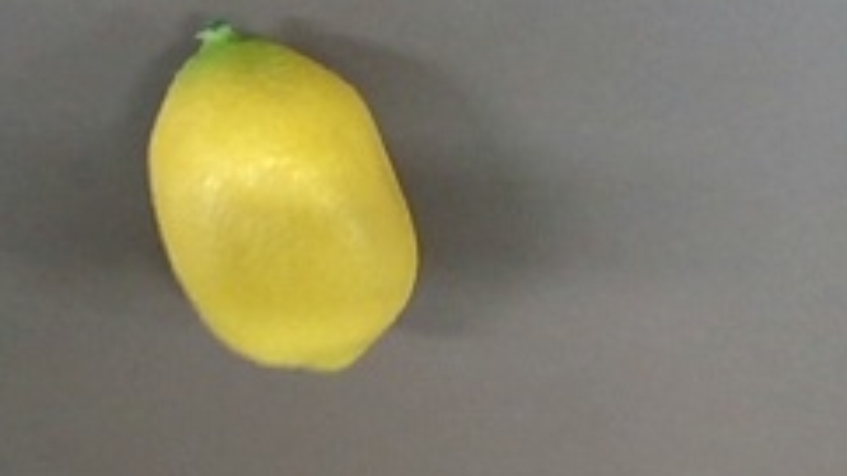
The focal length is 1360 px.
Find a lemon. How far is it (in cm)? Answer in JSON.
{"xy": [281, 201], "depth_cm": 32.6}
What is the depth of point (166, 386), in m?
0.400
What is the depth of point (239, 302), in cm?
33.2
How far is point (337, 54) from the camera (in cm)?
36.9
